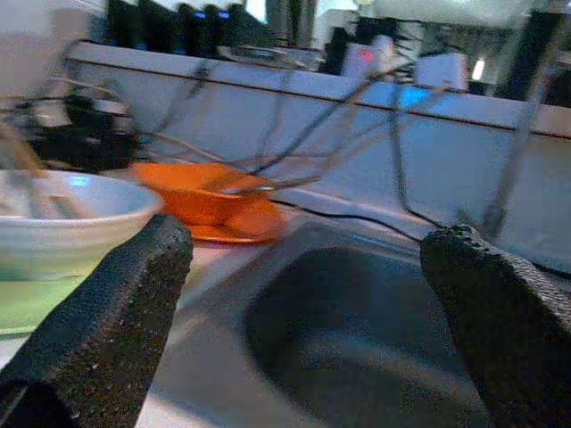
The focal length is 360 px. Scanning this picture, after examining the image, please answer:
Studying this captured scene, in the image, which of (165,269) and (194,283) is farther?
(194,283)

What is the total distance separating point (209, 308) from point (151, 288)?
237 mm

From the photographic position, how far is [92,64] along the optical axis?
2.529 feet

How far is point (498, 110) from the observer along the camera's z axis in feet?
1.571

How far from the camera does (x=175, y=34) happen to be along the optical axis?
733mm

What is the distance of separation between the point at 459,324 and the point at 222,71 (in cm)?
63.3

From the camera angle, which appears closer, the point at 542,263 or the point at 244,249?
the point at 244,249

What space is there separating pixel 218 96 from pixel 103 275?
2.076 feet

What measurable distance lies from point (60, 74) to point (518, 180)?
902 millimetres

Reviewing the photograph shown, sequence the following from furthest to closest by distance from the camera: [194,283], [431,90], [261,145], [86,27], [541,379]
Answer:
1. [86,27]
2. [261,145]
3. [431,90]
4. [194,283]
5. [541,379]

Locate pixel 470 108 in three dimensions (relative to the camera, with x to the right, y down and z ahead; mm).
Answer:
(259, -148, 491)

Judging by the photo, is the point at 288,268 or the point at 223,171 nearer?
the point at 288,268

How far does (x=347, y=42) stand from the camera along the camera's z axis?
60.6 centimetres

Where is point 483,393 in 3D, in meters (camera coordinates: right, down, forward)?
(0.042, 0.038, 0.075)

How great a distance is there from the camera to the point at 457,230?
0.299 feet

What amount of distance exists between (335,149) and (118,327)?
548 mm

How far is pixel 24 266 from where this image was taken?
0.253m

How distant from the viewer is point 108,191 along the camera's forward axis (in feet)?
1.183

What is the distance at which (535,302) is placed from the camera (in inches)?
2.49

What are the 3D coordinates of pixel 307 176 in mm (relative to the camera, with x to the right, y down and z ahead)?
(38, -64, 624)

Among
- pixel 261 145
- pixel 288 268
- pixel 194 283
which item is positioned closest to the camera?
pixel 194 283

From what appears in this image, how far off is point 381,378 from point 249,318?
0.285 m

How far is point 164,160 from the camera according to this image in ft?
2.342
